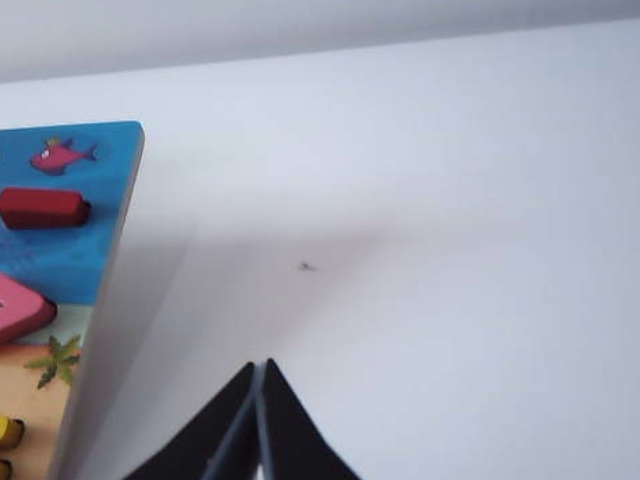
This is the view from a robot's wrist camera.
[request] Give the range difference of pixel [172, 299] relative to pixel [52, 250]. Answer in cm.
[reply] 3.7
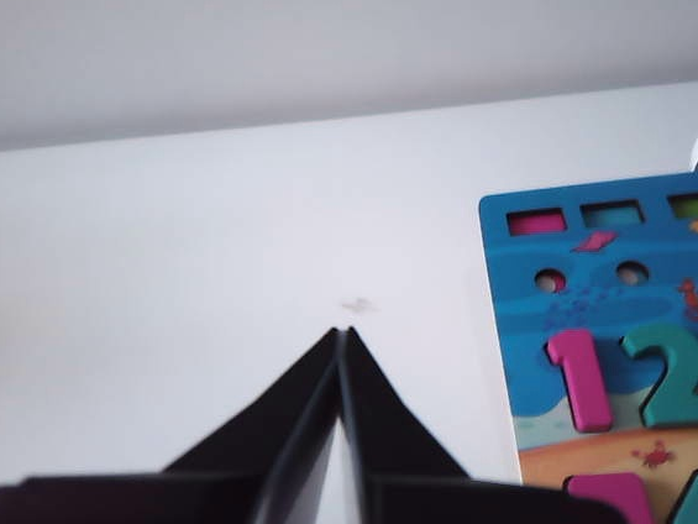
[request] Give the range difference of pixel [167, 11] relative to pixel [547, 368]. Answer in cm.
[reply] 26.9
